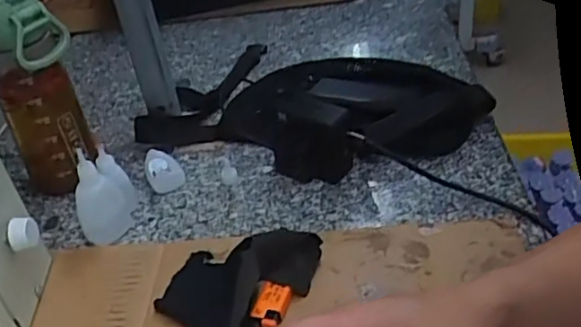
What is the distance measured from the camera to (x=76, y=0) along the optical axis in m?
0.924

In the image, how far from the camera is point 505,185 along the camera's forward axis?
1.801 feet

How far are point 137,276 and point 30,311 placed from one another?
87mm

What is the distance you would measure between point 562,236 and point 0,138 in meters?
0.609

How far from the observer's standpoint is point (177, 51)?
2.754 feet

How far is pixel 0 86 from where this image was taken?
0.539 m

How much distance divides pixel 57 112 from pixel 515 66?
1.555 meters

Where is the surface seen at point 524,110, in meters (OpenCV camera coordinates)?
(0.708, -0.161, 1.837)

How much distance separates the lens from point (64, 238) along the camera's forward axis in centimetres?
57.2

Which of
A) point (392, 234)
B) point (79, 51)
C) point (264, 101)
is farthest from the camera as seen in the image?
point (79, 51)

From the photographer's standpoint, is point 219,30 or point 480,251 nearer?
point 480,251

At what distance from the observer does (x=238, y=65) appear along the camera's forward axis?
2.555 ft

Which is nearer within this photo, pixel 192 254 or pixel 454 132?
pixel 192 254

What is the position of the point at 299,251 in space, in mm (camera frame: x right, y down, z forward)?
(7, 70, 484)

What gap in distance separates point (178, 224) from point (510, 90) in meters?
1.492

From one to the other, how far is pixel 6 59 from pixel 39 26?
4.4 cm

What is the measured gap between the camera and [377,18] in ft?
2.738

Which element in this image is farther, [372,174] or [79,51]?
[79,51]

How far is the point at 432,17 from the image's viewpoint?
0.812 metres

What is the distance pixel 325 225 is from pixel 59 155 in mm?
264

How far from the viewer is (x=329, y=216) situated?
21.62 inches

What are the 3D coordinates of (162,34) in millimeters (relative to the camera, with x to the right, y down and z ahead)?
(-178, -179, 848)

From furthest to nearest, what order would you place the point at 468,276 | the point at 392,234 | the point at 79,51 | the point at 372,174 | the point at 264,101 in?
the point at 79,51, the point at 264,101, the point at 372,174, the point at 392,234, the point at 468,276
